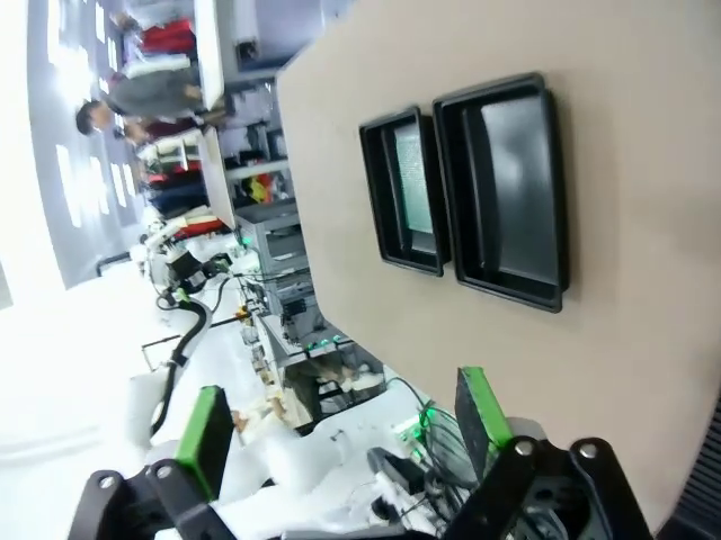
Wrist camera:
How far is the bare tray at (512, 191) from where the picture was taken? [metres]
About 0.351 m
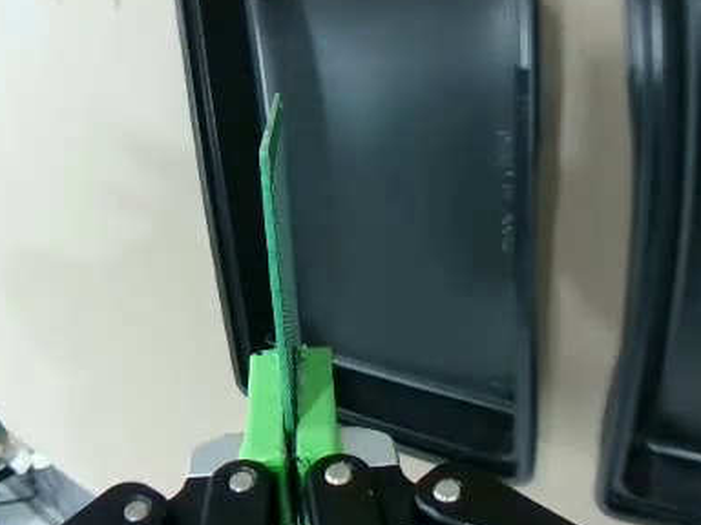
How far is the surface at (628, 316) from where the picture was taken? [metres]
About 0.180 m
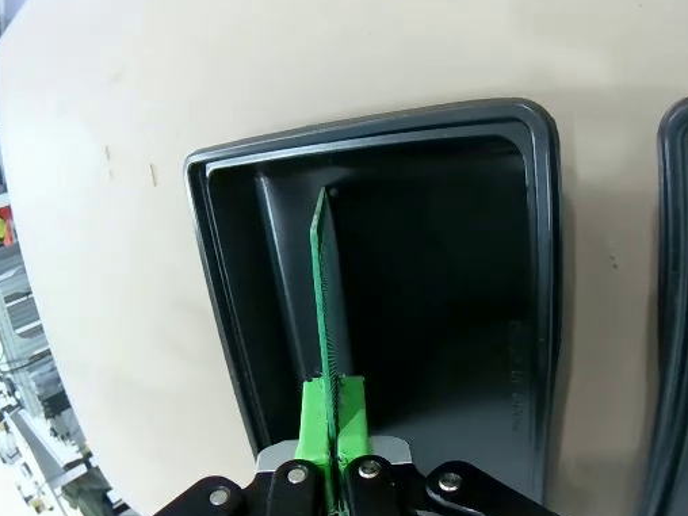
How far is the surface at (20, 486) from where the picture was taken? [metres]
About 1.658 m
